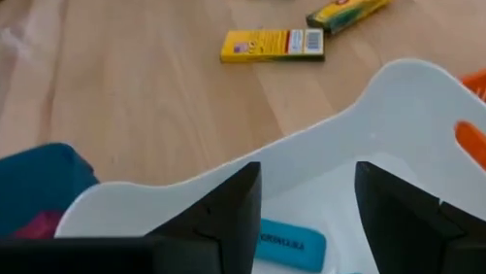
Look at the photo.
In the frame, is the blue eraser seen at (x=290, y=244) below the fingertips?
yes
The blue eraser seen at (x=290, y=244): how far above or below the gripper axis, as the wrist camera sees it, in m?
down by 0.074 m
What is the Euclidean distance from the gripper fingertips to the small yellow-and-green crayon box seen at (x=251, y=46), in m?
approx. 0.210 m
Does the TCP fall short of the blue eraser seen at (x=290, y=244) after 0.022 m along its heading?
yes
